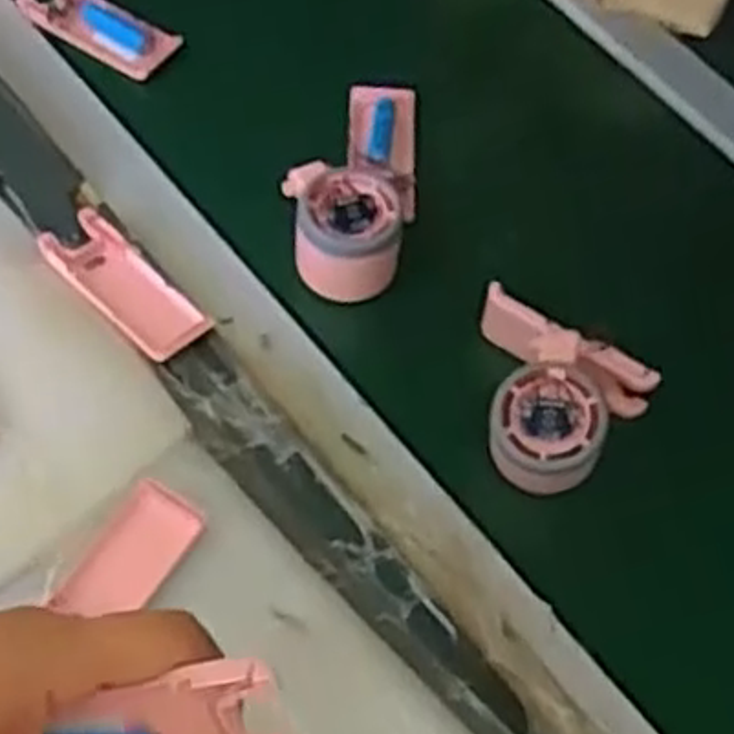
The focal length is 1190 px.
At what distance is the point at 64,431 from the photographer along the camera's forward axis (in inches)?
23.80

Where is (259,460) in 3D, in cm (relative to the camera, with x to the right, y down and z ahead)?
(-5.7, 5.0, 62.8)

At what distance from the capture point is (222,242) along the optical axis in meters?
0.725

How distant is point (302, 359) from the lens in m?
0.670

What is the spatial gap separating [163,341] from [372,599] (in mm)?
186

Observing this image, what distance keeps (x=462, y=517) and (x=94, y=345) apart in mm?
214

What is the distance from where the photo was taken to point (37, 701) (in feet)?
1.058

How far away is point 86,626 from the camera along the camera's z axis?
0.336 meters

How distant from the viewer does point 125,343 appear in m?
0.633

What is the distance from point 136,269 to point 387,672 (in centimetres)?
27.6

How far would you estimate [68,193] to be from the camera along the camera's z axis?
711 millimetres

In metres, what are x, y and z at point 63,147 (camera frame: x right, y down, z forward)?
(-0.189, -0.134, 0.763)

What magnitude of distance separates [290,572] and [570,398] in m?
0.166

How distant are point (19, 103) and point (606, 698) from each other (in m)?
0.498

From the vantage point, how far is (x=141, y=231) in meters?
0.738

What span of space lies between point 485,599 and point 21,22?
1.613 ft

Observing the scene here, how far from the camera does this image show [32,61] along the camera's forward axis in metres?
0.792

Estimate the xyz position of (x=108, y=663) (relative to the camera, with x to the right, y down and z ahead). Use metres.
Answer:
(-0.073, 0.084, 0.331)
